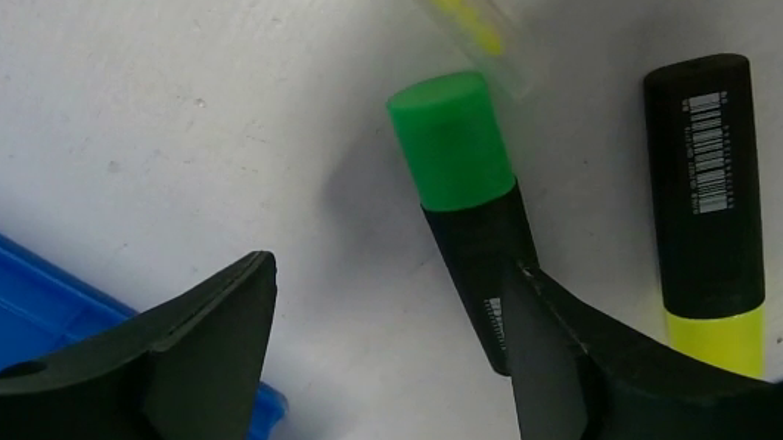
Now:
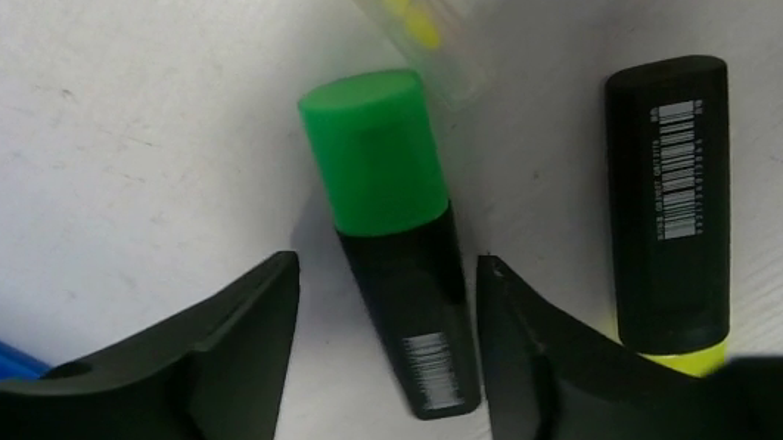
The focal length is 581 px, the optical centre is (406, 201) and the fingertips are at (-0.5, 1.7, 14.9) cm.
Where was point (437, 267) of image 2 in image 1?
[507, 238]
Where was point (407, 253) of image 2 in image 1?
[481, 225]
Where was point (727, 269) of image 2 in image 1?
[760, 241]
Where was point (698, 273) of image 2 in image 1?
[732, 244]
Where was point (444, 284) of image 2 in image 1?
[515, 252]
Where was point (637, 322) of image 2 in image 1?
[679, 288]
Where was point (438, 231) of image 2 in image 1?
[507, 206]
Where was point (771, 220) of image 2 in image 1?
out of view
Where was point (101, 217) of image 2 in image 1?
[220, 203]
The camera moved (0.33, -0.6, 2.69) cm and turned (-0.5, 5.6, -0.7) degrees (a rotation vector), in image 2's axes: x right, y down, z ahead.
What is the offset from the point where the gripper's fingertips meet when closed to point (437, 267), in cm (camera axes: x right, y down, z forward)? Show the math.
Same point in image 1: (507, 238)
Lens distortion: small
Corrected for the turn = (507, 238) rotated by (0.5, -5.6, 0.7) degrees = (449, 233)
Disparity in y = 233 - 267 = -34 px
Pixels from centre = 233 - 201 = 32 px
Depth = (focal length * move down - pixels from centre * move ahead) / disparity = (581 * (-0.6) - 32 * 2.69) / (-34) = (-348.6 - 86.08) / (-34) = -434.68 / (-34) = 12.8 cm
Right of the camera = (x - centre x) * depth / focal length = (437 - 406) * 12.8 / 581 = 0.7 cm
Down from the camera = (y - centre y) * depth / focal length = (267 - 201) * 12.8 / 581 = 1.5 cm
From the fingertips = (right, down, depth) - fingertips = (0.7, 1.5, 12.8) - (-0.5, 1.7, 14.9) = (1.2, -0.2, -2.1) cm
Is that point where the fingertips would close? maybe
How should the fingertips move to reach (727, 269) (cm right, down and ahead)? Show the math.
Same point in image 1: (760, 241)
Lens distortion: small
Corrected for the turn = (760, 241) rotated by (0.5, -5.6, 0.7) degrees = (686, 238)
Disparity in x = 686 - 727 = -41 px
Pixels from centre = 686 - 406 = 280 px
Depth = (focal length * move right - pixels from centre * move ahead) / disparity = (581 * 0.33 - 280 * 2.69) / (-41) = (191.73 - 753.2) / (-41) = -561.47 / (-41) = 13.7 cm
Right of the camera = (x - centre x) * depth / focal length = (727 - 406) * 13.7 / 581 = 7.6 cm
Down from the camera = (y - centre y) * depth / focal length = (269 - 201) * 13.7 / 581 = 1.6 cm
From the fingertips = (right, down, depth) - fingertips = (7.6, 1.6, 13.7) - (-0.5, 1.7, 14.9) = (8.1, -0.1, -1.2) cm
Is that point where the fingertips would close? no
